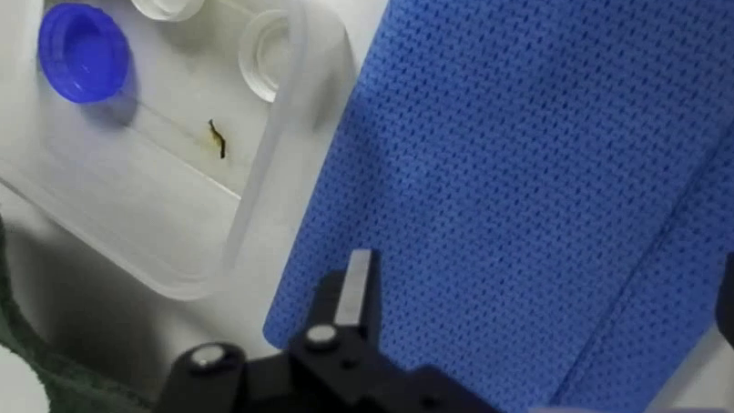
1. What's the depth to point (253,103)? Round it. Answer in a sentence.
That's 26 cm.
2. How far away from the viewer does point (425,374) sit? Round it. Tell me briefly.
10 cm.
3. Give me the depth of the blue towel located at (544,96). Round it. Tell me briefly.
Around 20 cm.
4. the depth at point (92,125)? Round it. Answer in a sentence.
It's 31 cm away.
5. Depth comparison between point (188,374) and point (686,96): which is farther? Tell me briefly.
Point (686,96), by depth.
